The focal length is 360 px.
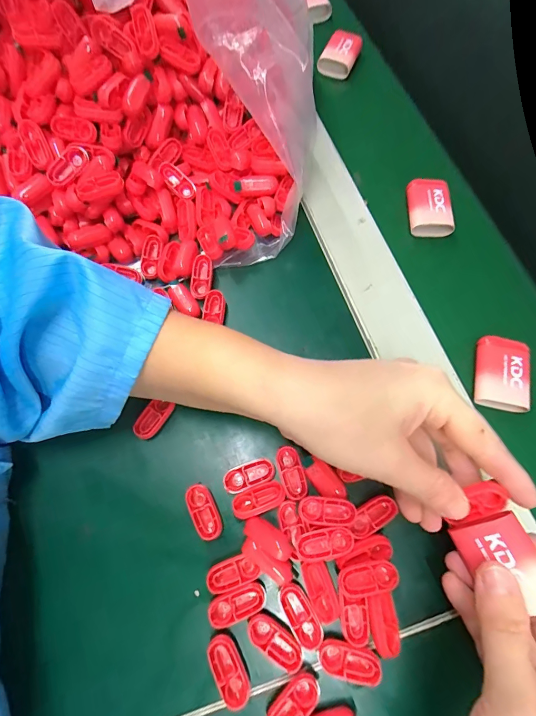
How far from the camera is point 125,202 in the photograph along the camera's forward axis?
0.293 m

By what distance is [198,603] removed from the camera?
21.7 centimetres

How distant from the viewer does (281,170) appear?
0.285 meters

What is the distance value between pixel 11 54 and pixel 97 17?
0.258 ft

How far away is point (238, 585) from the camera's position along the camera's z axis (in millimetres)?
212

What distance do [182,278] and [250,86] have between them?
0.158 metres

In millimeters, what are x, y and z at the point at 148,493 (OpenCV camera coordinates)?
(-81, 92, 242)

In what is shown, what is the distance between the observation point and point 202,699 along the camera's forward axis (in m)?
0.201

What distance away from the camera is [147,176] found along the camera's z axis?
0.912ft

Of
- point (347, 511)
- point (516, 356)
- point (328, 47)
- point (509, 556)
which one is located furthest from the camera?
point (328, 47)

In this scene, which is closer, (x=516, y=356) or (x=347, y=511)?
(x=347, y=511)

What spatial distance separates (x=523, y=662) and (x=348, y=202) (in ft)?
0.983

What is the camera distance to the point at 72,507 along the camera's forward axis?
0.238m

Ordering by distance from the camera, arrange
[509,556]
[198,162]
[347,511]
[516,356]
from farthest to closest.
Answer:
1. [198,162]
2. [516,356]
3. [347,511]
4. [509,556]

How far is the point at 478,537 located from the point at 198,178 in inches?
12.95

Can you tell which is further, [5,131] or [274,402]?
[5,131]

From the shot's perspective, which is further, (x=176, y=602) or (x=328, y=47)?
(x=328, y=47)

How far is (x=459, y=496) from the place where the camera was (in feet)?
0.582

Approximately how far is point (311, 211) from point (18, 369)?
237mm

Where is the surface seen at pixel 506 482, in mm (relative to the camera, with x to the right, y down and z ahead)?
(116, 60, 173)

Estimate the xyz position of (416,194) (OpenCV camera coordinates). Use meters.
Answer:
(0.126, -0.139, 0.303)

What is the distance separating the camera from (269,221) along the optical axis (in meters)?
0.283
